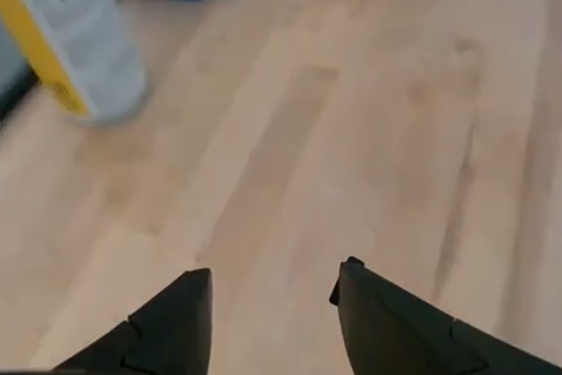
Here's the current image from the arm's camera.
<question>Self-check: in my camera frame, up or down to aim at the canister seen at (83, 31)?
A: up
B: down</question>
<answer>A</answer>
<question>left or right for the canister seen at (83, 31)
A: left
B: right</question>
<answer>A</answer>
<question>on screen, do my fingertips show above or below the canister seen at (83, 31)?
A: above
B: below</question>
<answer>B</answer>
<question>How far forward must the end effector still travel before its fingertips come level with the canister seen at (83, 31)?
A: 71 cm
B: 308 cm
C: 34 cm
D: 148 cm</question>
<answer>C</answer>
